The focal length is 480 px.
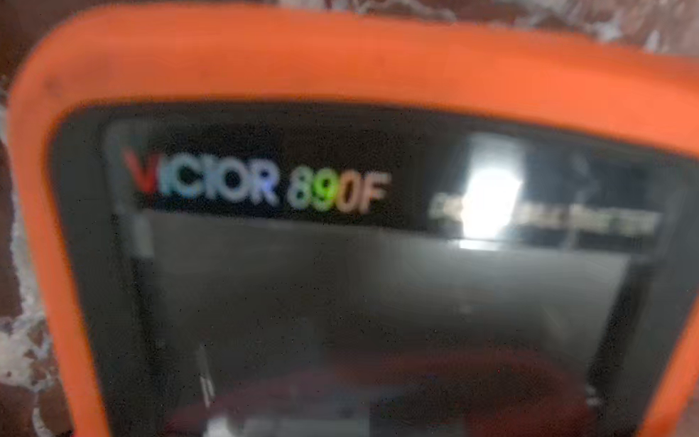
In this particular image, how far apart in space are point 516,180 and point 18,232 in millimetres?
100

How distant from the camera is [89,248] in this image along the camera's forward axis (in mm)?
52

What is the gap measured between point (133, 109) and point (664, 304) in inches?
2.25

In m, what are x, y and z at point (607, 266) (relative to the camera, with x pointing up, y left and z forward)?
(-0.005, -0.027, 0.050)

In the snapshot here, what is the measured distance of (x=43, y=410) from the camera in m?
0.112

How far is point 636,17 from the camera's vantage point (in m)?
0.085

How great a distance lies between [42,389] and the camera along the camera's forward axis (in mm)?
111

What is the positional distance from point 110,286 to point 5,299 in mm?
72

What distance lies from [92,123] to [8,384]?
9.6 centimetres

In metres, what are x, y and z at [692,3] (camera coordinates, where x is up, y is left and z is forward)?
(0.032, -0.057, 0.084)

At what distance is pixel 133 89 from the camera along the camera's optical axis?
1.80 inches

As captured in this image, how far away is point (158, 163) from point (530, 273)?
0.128ft

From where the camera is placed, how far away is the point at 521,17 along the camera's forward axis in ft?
0.282

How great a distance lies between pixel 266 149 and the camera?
0.155 feet

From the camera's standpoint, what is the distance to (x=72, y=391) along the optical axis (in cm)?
5.8

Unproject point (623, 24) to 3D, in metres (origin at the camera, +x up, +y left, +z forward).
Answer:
(0.030, -0.046, 0.085)

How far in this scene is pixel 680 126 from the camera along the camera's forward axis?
4.4cm
